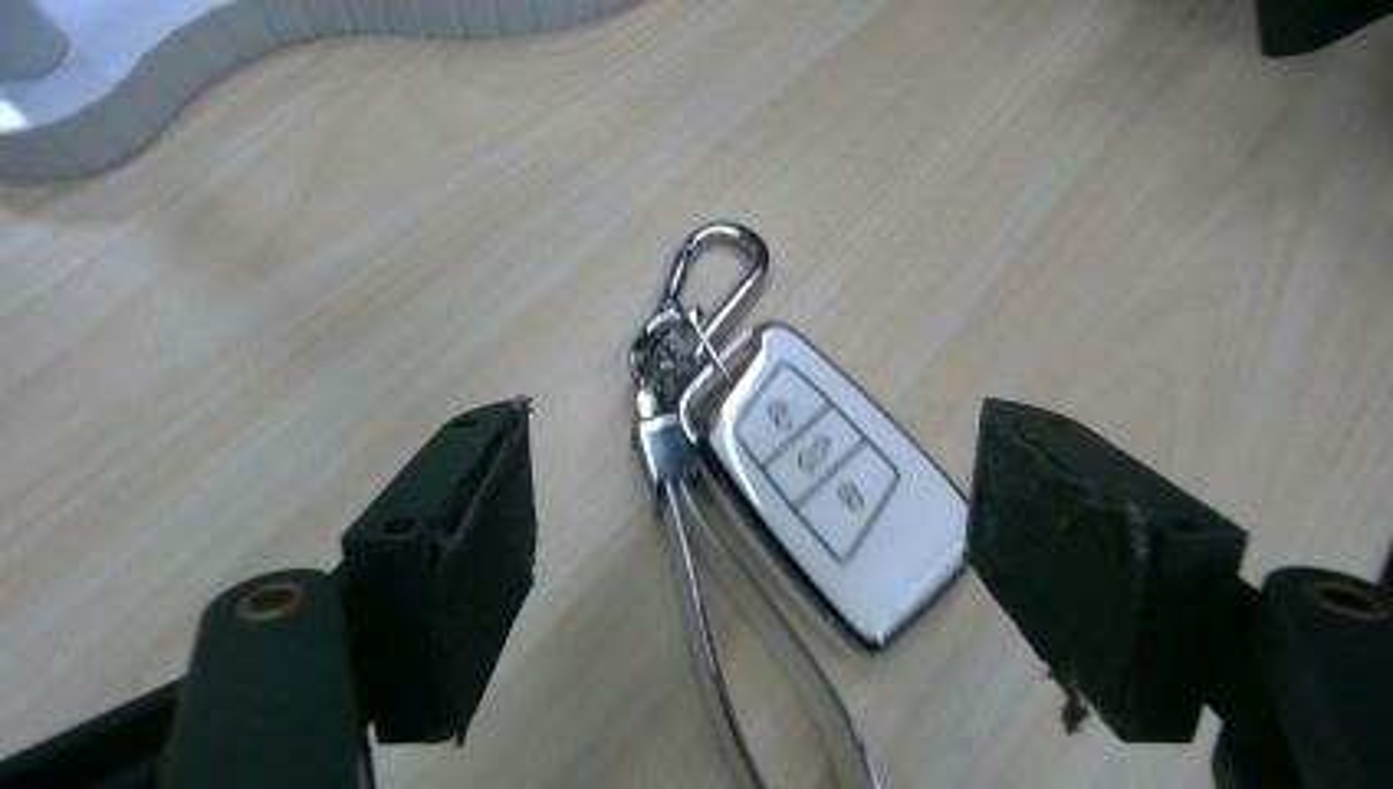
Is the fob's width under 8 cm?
yes

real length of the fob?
around 6.4 cm

